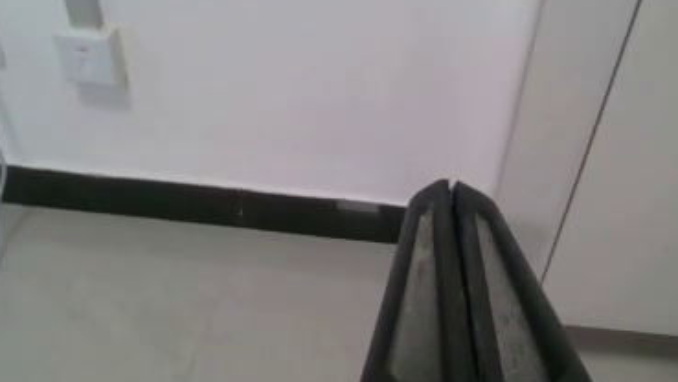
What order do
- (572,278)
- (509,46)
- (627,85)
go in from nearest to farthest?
(627,85)
(572,278)
(509,46)

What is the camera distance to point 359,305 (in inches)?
34.56

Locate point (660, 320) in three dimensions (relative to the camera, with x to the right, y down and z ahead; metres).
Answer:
(0.389, 0.157, 0.682)

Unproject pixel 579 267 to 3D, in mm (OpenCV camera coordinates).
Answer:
(267, 85, 640)

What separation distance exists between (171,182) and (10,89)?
0.250 m

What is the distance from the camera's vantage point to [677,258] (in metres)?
0.621

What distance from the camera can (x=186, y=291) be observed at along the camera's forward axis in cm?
88.7

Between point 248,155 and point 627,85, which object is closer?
point 627,85

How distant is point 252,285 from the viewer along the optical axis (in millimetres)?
899

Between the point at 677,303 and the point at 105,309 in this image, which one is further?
the point at 105,309

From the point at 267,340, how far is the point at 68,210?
1.333ft

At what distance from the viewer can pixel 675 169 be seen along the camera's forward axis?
55.5 centimetres

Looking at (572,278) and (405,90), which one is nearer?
(572,278)

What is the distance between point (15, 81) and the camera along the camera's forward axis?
891mm

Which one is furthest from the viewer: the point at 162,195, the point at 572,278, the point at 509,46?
the point at 162,195

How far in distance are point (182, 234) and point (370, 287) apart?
309 mm

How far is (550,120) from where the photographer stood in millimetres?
560

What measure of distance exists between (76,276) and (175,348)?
20.1cm

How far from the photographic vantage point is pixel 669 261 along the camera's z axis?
0.625 metres

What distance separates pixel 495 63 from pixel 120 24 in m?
0.499

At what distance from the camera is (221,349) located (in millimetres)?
815

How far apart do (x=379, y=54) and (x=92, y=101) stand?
416mm

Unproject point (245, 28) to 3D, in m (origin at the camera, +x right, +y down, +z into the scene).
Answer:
(-0.122, -0.213, 0.816)
